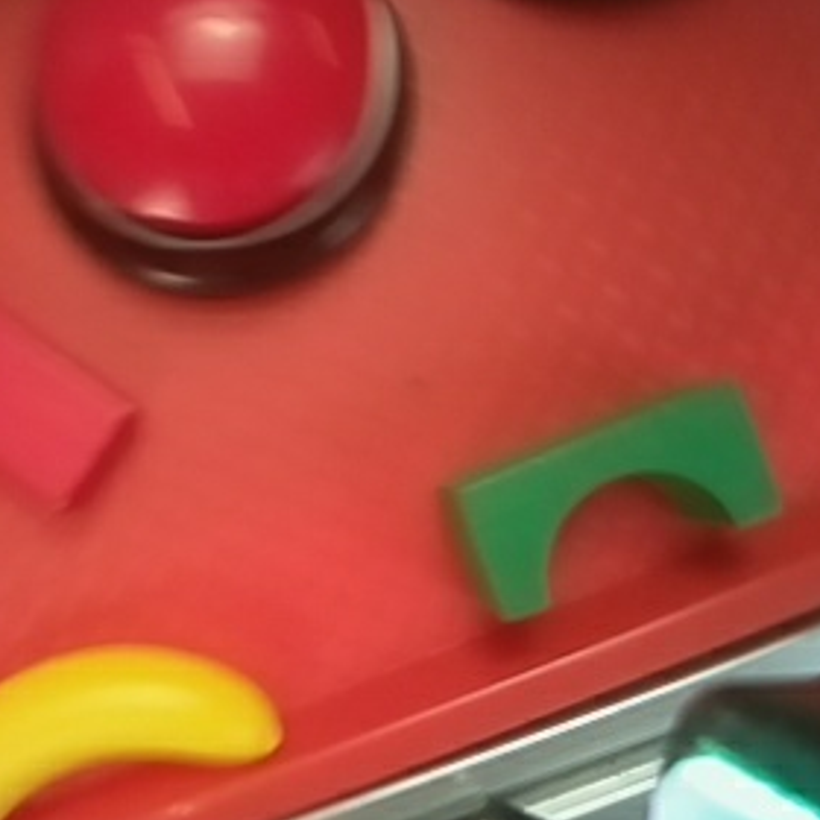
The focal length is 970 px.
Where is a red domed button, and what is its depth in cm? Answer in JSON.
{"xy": [215, 71], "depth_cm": 19.2}
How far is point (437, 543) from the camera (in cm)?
22.5
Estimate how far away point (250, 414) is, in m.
0.226
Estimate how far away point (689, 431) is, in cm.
19.5
